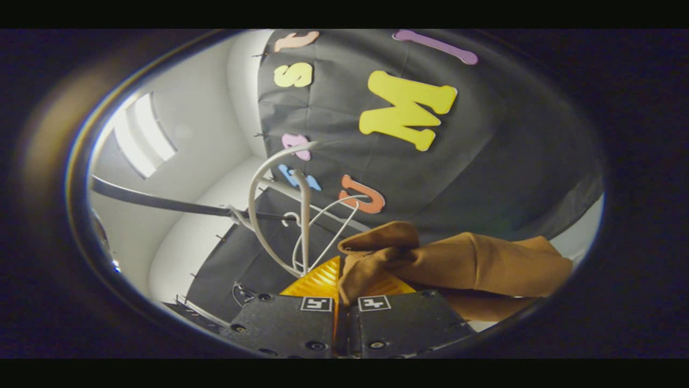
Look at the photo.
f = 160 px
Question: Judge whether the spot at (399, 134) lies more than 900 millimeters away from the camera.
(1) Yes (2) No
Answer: 2

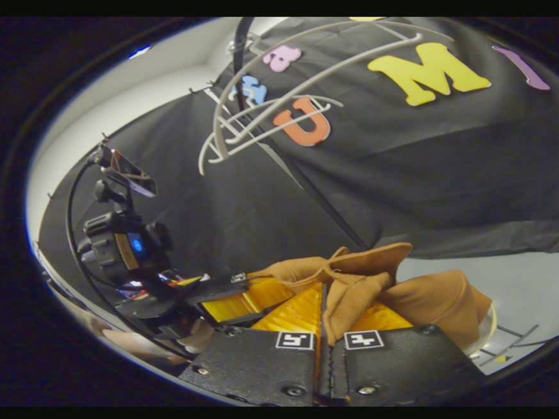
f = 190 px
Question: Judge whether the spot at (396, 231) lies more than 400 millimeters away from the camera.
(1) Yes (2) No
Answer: 1

